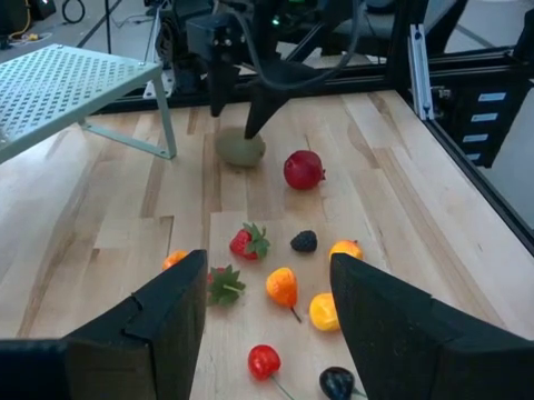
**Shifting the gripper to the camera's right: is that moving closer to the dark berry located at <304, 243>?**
yes

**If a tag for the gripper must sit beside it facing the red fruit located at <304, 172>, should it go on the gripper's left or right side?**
right

